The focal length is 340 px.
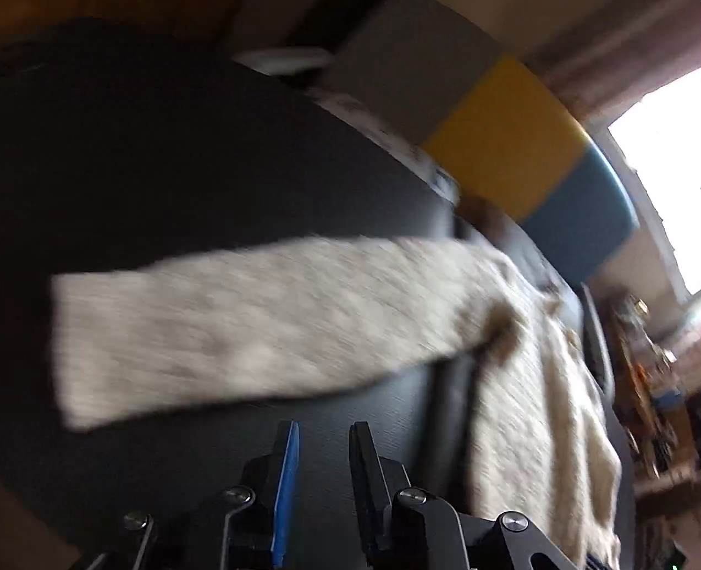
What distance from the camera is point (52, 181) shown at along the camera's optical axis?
0.481ft

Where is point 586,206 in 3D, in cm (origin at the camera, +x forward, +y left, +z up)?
(88.6, -76.9, 28.7)

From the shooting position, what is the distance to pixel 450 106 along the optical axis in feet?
2.757

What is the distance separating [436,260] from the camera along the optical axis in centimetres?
32.7

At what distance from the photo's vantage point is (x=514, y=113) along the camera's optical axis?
811 mm

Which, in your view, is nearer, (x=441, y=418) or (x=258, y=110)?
(x=441, y=418)

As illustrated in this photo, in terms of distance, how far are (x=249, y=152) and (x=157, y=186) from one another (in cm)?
10.0

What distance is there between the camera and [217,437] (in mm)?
130

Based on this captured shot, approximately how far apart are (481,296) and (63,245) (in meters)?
0.354

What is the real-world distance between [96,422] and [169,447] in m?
0.034

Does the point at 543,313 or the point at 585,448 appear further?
the point at 543,313

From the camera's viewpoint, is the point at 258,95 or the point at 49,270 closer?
the point at 49,270

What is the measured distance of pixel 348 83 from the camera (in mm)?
853

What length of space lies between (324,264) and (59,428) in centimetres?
19.0

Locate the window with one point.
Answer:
(696, 148)

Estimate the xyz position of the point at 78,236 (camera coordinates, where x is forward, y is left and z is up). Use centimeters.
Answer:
(14.2, 14.8, 3.4)

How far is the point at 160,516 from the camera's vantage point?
9.5cm

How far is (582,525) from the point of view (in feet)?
0.747
